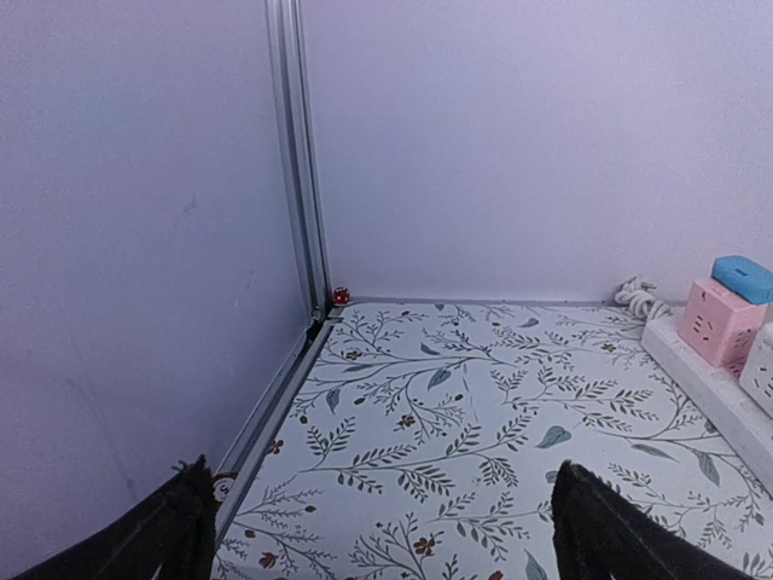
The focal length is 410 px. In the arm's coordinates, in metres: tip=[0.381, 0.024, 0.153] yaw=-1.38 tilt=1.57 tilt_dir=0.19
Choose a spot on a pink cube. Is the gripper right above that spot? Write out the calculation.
Pink cube: at (721, 319)
Where the gripper would land: below the image
Gap right in the image ≈ 0.281 m
Gap up in the image ≈ 0.167 m
Image right, in the arm's axes = (cos(yaw), sin(yaw)) = (cos(-1.38), sin(-1.38)) = (0.190, -0.982)
Image up, in the arm's axes = (-sin(yaw), cos(yaw)) = (0.982, 0.190)
Move = gap right × image right + gap up × image up = 0.281 × (0.190, -0.982) + 0.167 × (0.982, 0.190) = (0.217, -0.244) m
Target = tip + move = (0.381, 0.024) + (0.217, -0.244) = (0.598, -0.220) m
Length of the move = √(0.217² + (-0.244)²) = 0.327 m
Lined up (within 0.02 m)? 0.327 ≥ 0.02, so no
